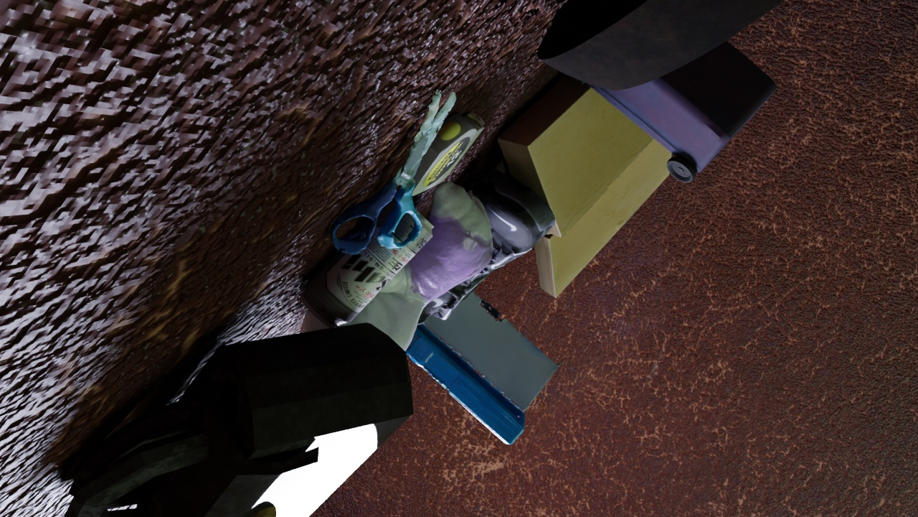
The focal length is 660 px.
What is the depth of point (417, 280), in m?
0.54
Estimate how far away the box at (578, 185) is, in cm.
75.7
